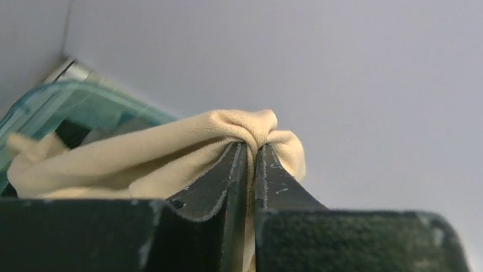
Question: Is the tan cloth at pixel <150, 162> on the left or right of the gripper as seen in the photo?
Answer: Left

